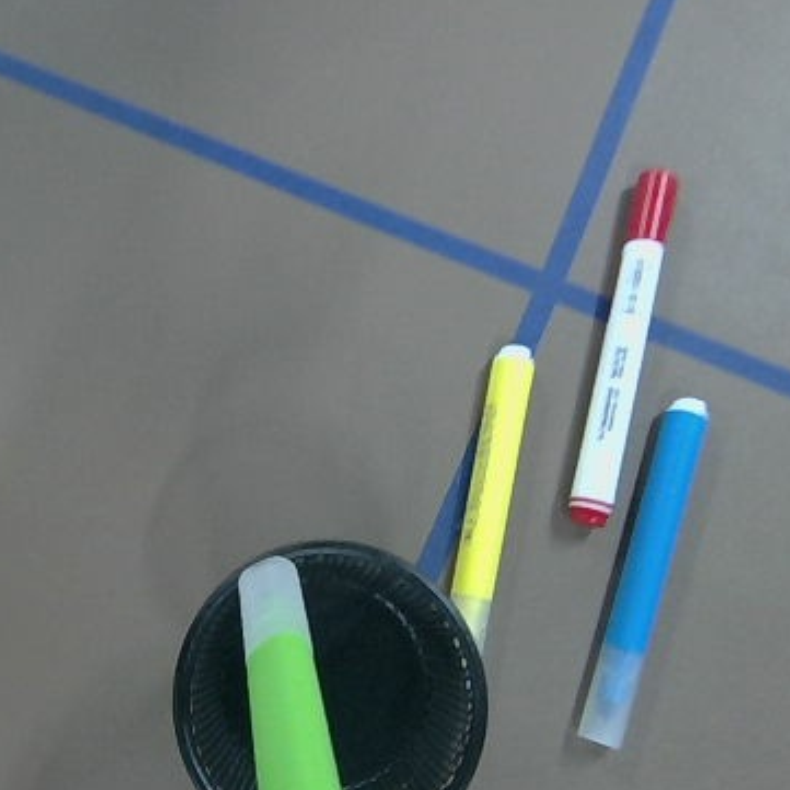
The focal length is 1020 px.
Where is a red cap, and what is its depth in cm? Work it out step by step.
Position in the image: (657, 189)
Edges: (646, 236), (661, 170)
Apparent size = √((661 − 646)² + (236 − 170)²) = 68 px
Real size ≈ 2.8 cm
Depth = focal length × real size / apparent size = 1020 × 2.8 / 68 = 42.0 cm
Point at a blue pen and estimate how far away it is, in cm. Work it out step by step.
Position in the image: (686, 419)
Edges: (599, 742), (690, 399)
Apparent size = √((690 − 599)² + (742 − 399)²) = 355 px
Real size ≈ 13.3 cm
Depth = focal length × real size / apparent size = 1020 × 13.3 / 355 = 38.2 cm
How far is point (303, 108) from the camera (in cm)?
43.0
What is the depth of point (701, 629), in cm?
38.2
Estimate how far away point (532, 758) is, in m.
0.38
